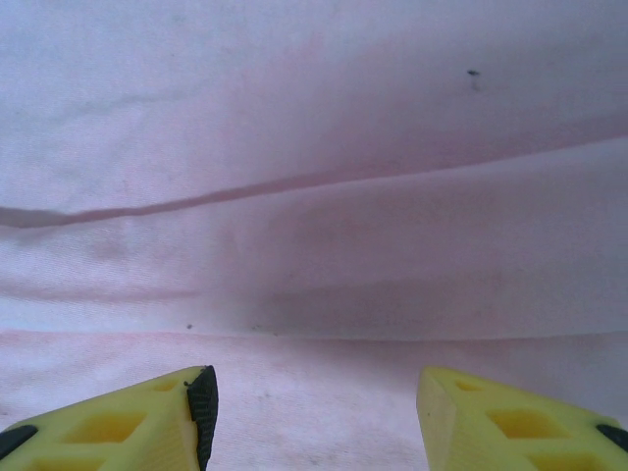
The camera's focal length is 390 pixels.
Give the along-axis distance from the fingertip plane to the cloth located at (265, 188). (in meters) 0.05 m in the pointing direction.
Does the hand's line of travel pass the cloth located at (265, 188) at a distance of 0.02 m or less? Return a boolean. False
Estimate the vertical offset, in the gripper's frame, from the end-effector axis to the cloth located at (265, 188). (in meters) Move the gripper 0.03 m up.
